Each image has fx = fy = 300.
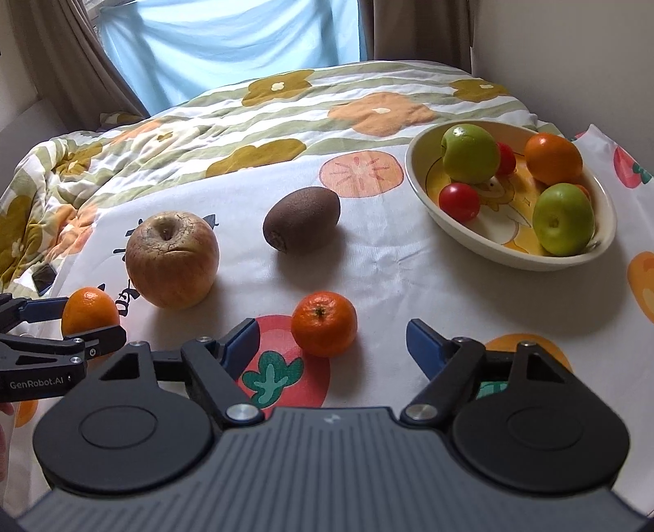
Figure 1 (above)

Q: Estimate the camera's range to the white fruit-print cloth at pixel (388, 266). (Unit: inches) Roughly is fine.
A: 9
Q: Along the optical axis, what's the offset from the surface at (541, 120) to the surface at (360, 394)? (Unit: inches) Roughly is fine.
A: -27
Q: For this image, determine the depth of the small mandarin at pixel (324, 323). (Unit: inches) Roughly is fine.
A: 6
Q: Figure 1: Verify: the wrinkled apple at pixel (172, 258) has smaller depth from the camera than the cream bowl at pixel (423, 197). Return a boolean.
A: true
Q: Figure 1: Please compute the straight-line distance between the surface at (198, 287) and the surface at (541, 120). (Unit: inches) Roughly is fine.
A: 48
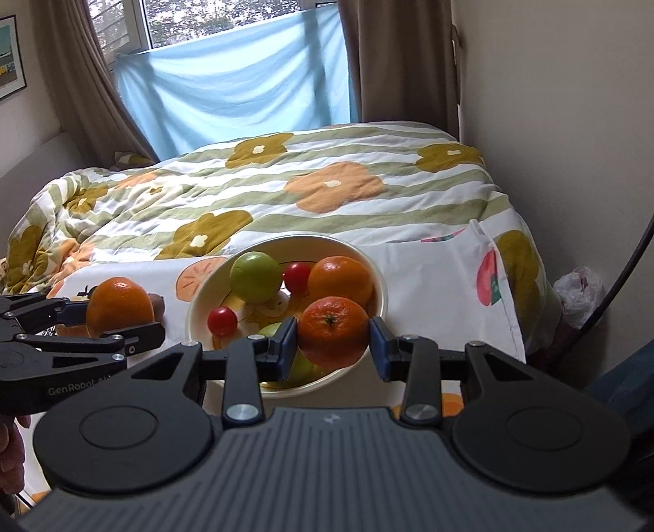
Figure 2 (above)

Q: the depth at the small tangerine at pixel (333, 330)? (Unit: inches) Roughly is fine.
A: 5
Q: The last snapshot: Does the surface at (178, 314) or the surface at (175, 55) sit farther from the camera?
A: surface at (175, 55)
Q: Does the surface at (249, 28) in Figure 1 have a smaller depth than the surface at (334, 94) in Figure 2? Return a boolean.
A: true
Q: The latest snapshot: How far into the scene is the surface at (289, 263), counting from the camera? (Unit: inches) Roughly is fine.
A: 14
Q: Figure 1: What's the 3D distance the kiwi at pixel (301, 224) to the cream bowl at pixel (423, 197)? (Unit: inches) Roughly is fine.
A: 4
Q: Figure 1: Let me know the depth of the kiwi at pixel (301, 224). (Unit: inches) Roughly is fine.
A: 9
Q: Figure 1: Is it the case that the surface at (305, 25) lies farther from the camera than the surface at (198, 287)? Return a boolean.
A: true
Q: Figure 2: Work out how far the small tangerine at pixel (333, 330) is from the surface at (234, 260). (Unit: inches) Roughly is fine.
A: 10
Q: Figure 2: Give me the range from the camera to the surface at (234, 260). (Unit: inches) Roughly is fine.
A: 14
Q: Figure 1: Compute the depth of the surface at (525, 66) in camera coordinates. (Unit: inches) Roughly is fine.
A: 32
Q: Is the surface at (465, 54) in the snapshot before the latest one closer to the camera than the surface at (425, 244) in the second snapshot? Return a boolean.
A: false
